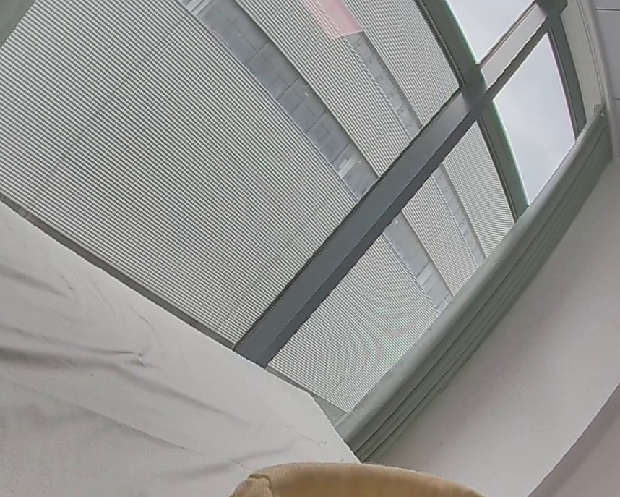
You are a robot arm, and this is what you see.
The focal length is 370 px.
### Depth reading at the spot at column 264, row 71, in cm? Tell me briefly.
Roughly 125 cm.

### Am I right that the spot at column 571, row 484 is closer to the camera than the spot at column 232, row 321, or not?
Nope

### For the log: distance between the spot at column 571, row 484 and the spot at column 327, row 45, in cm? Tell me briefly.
roughly 264 cm

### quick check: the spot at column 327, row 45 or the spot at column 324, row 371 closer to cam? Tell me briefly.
the spot at column 327, row 45

